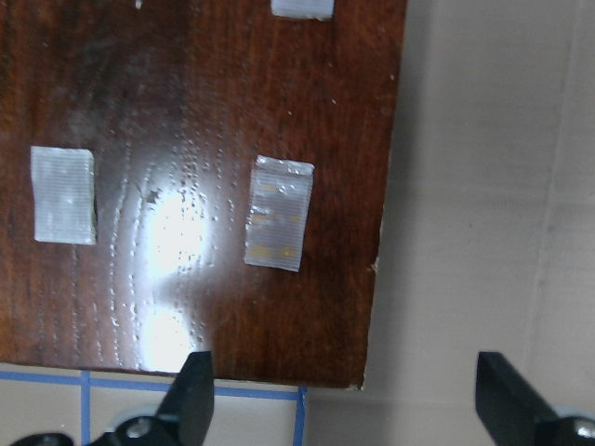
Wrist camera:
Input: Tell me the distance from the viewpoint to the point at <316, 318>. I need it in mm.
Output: 245 millimeters
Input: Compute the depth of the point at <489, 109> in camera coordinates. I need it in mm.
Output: 424 millimeters
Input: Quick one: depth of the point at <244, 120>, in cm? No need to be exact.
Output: 23 centimeters
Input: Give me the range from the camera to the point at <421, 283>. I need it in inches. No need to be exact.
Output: 18 inches
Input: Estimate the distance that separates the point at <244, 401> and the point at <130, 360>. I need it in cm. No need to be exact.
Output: 25 centimeters
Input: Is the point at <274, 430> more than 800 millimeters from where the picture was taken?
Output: No
